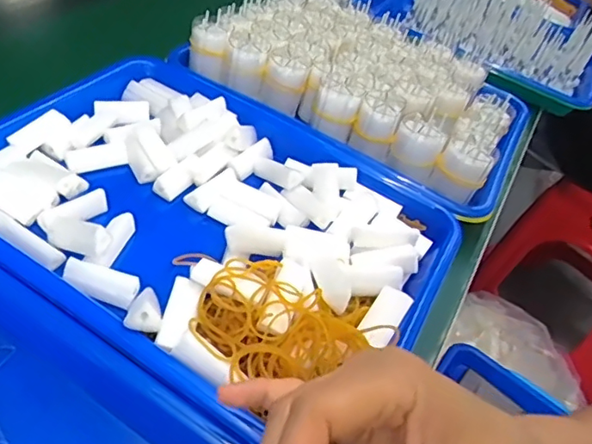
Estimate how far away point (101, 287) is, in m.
0.33
